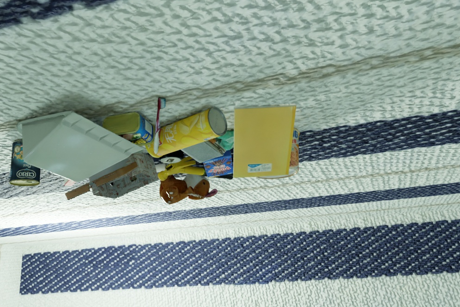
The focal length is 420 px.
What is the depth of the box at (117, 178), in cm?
120.7
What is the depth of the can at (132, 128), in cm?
100.8
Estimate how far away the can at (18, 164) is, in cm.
112.4
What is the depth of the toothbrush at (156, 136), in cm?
97.5
